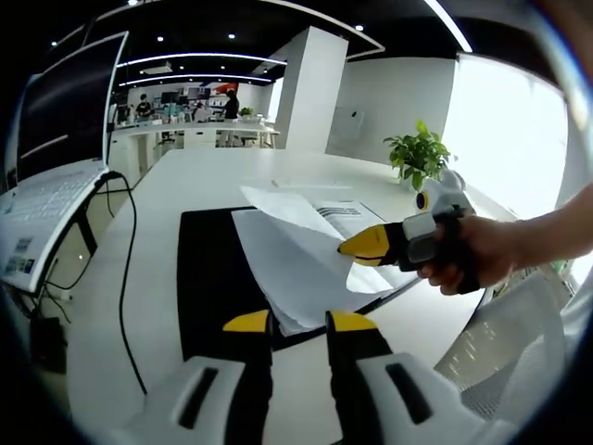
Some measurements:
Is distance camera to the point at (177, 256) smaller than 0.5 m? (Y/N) Y
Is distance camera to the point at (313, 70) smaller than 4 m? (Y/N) Y
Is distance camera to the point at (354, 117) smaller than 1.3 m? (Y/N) N
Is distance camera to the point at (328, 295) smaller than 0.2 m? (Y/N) N
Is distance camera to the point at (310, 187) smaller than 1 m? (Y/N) Y
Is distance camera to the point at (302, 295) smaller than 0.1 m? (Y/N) N
